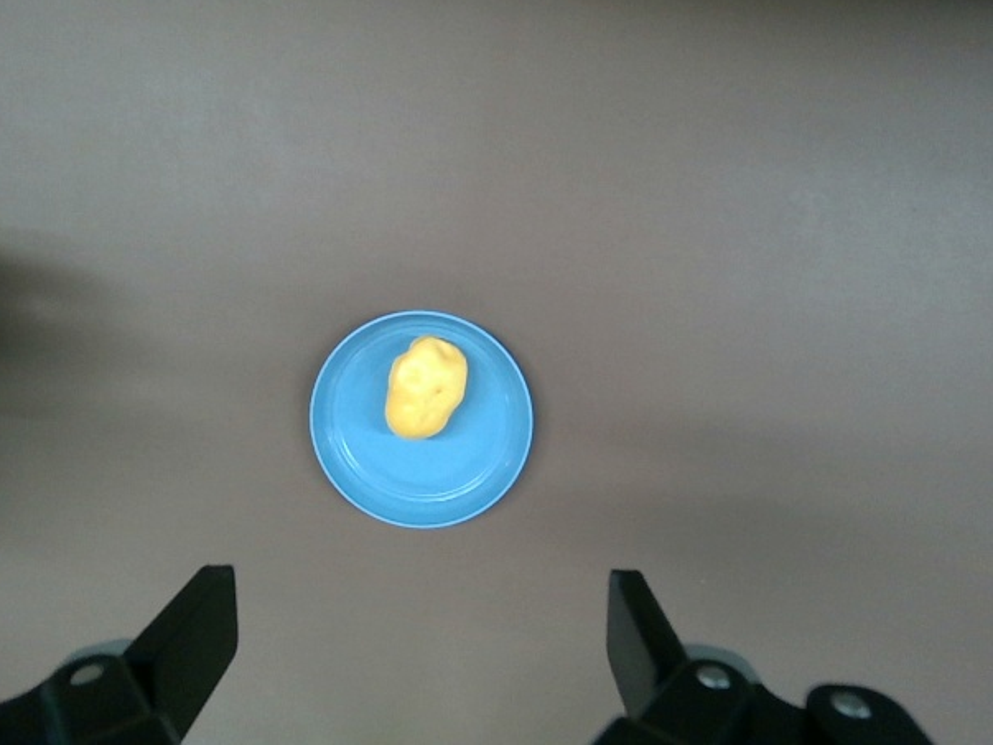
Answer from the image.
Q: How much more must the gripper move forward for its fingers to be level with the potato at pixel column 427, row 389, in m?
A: The axial distance from the jaws to the potato at pixel column 427, row 389 is 0.370 m.
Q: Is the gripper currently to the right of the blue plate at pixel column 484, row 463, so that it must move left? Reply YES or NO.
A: NO
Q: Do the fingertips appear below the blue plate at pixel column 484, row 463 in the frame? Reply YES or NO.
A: YES.
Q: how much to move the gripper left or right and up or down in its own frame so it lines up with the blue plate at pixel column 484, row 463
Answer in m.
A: The in-plane displacement from the gripper axis to the blue plate at pixel column 484, row 463 amounts to 0.029 m right and 0.094 m down.
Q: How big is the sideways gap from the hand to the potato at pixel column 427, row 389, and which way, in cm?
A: With respect to the gripper tips, the lateral displacement of the potato at pixel column 427, row 389 is 2.1 cm left.
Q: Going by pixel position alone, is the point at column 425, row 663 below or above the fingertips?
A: In the photo, the point at column 425, row 663 is below the fingertips.
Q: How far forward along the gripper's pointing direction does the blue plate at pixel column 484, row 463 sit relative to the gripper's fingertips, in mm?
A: To be level with the blue plate at pixel column 484, row 463, the gripper must still advance 422 mm.
